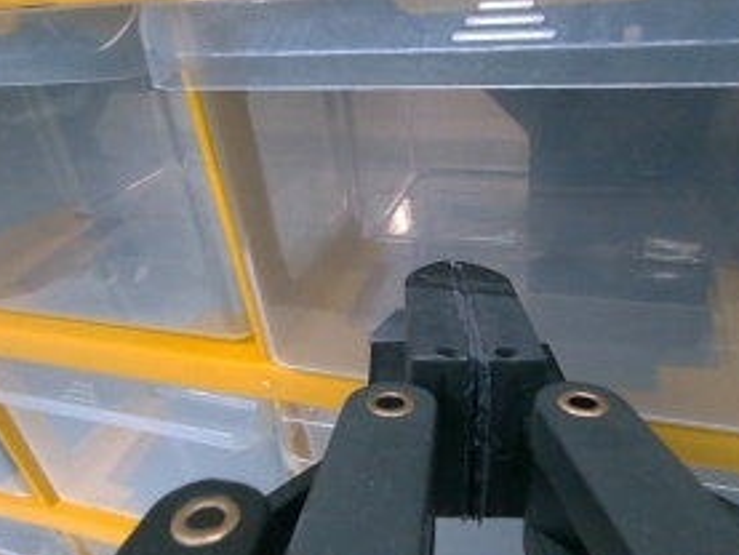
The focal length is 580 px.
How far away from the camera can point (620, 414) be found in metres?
0.070

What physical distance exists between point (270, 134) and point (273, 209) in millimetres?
18

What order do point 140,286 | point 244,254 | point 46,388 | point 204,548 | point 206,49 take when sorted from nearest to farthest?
point 204,548 < point 206,49 < point 244,254 < point 140,286 < point 46,388

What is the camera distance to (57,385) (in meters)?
0.177

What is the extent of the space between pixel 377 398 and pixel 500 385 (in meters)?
0.019

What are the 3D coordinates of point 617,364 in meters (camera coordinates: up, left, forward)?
(-0.018, -0.052, 0.117)

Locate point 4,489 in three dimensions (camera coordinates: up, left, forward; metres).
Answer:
(-0.086, 0.148, 0.244)

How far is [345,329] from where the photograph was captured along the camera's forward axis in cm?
12.9

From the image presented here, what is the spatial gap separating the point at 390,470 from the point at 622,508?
0.024 metres

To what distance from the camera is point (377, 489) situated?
0.060 meters

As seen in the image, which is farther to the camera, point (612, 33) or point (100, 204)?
point (100, 204)

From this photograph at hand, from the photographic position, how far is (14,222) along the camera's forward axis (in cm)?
15.8

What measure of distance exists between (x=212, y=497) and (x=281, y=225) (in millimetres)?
62

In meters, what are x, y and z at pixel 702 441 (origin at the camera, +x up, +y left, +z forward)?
(-0.028, -0.057, 0.095)

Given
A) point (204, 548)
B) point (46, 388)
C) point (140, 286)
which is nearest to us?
point (204, 548)

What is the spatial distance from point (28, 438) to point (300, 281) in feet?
0.506

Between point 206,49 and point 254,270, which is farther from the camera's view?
point 254,270

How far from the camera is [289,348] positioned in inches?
5.38

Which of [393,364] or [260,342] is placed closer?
[393,364]

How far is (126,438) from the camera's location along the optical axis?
0.638 ft

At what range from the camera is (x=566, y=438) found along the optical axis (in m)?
0.066

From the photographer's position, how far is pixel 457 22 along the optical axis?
0.085 meters

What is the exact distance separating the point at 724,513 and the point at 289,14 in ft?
0.293
